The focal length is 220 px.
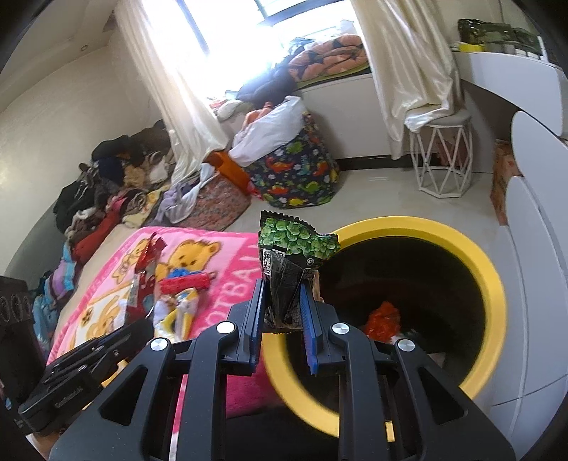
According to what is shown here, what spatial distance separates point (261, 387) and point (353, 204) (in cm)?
110.9

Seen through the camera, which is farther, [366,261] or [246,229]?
[246,229]

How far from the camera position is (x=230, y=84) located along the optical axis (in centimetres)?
181.2

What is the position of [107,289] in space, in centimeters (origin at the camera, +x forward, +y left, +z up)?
(54.0, 59.1, -19.4)

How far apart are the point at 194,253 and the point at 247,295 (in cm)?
20.4

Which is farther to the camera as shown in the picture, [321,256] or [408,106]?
[408,106]

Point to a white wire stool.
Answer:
[442,160]

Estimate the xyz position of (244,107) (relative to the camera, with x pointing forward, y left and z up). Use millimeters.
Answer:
(1462, 295, 967)

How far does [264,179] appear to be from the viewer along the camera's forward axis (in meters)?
1.242

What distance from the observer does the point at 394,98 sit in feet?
2.825

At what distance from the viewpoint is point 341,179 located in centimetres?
142.0

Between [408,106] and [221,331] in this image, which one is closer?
[221,331]

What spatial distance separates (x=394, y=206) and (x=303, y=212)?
53.9cm

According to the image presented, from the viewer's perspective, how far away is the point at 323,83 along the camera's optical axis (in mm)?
1080

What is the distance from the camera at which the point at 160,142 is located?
157.0cm

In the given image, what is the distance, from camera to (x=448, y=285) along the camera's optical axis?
22.6 centimetres

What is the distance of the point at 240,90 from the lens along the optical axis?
4.791 feet

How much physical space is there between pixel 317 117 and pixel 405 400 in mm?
1487
